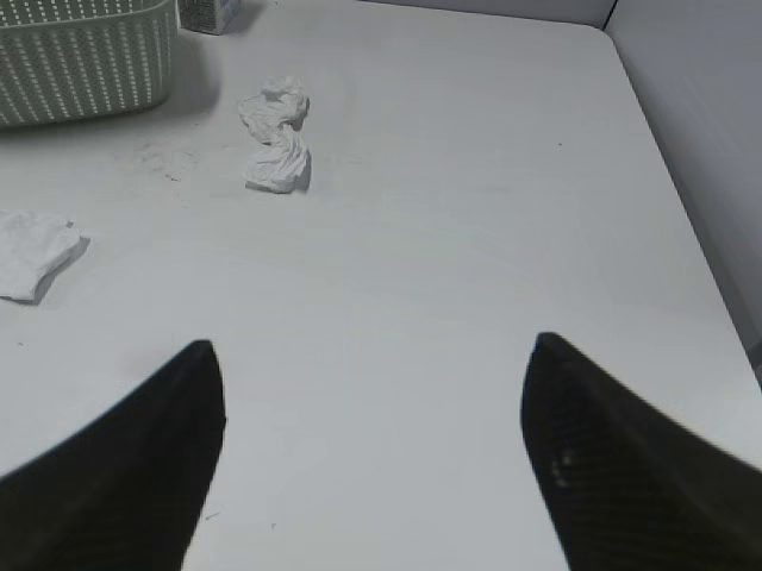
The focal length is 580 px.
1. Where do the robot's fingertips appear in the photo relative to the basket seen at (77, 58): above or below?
Below.
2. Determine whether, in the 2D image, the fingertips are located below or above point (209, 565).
Above.
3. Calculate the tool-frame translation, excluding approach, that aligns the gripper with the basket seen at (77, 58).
Left 20.4 cm and up 3.3 cm.
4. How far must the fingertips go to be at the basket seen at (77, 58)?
Approximately 39.9 cm.
